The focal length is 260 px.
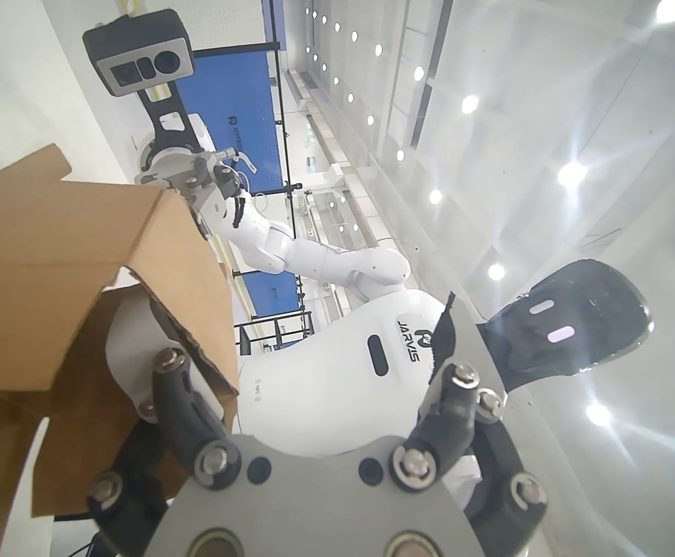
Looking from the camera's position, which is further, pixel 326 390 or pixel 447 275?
pixel 447 275

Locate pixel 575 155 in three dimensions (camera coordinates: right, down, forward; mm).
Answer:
(2802, -1450, 3114)

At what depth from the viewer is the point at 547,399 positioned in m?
3.41

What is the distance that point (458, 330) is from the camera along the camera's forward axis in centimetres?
10.1

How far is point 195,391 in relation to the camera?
73mm

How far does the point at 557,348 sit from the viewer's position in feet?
1.39

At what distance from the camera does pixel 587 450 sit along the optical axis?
3.02 m

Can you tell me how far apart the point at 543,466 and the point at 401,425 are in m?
4.84

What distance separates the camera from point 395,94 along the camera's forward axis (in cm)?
520.3

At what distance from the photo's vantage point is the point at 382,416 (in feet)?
1.25

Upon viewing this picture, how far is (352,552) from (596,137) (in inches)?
171.22

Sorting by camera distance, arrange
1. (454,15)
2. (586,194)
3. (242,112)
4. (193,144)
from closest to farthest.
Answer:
(193,144) → (242,112) → (586,194) → (454,15)

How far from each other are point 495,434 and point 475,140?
5.11 m

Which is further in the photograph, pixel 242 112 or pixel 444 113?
pixel 444 113

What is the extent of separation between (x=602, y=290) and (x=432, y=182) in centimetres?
519.0

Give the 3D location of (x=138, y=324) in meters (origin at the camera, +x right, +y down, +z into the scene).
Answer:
(-0.066, 0.015, 0.080)

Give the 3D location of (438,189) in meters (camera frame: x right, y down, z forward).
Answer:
(1.851, -1.632, 4.950)

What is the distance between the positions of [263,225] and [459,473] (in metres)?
0.54

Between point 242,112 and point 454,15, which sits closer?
point 242,112

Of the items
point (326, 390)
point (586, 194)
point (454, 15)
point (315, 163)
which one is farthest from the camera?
point (315, 163)

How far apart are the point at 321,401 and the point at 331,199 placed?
688.9 cm

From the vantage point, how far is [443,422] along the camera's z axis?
68 millimetres

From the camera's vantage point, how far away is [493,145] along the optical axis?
3971mm
